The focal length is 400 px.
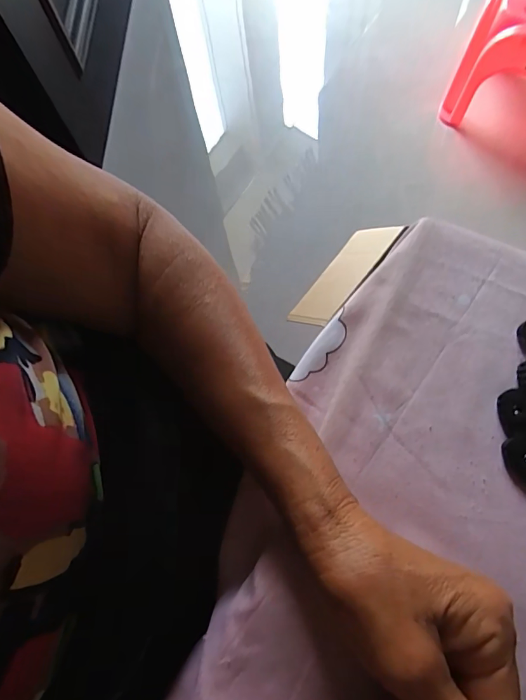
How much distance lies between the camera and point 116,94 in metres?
1.59

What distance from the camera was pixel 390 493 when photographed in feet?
0.72

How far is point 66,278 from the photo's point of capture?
0.22 metres

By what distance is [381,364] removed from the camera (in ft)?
0.83

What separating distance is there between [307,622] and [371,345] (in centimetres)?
17.0

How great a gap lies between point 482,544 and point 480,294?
0.16 meters

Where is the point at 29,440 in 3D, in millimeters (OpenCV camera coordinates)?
(-87, 37, 157)

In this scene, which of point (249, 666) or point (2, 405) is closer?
point (2, 405)

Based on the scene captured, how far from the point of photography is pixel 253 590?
0.672ft

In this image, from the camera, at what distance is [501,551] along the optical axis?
0.649 ft

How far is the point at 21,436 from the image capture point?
0.15 m

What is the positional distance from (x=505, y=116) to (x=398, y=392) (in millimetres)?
1243

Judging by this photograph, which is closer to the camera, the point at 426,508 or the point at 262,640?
the point at 262,640

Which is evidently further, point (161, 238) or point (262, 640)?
point (161, 238)

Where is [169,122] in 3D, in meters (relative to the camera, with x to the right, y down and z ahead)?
(-0.306, -0.742, 1.662)

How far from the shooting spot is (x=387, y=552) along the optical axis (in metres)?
0.15

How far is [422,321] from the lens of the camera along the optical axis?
0.867 feet

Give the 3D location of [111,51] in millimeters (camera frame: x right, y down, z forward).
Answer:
(-427, -831, 1474)

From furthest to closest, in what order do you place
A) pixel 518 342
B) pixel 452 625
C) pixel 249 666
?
1. pixel 518 342
2. pixel 249 666
3. pixel 452 625

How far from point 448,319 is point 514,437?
86 mm

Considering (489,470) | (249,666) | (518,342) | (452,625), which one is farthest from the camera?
(518,342)

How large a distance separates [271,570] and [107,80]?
1.71 m

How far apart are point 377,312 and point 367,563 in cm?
16.9
